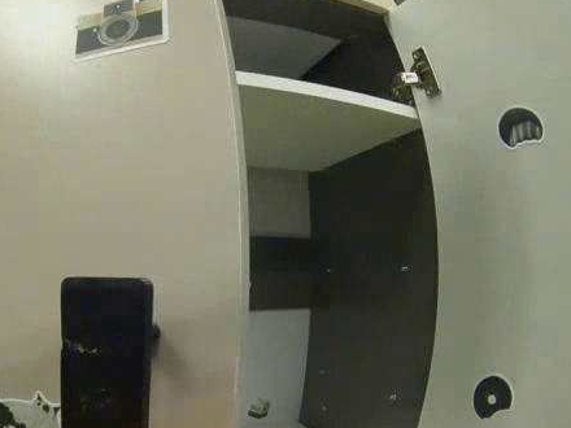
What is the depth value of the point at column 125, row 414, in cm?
10.0 centimeters

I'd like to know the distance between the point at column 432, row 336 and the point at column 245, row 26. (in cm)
44.7 centimeters

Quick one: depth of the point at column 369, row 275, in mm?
515 millimeters

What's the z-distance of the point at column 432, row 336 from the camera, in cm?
40.0 centimeters

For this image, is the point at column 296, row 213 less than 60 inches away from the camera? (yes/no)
yes

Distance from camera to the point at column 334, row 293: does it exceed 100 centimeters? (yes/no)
no

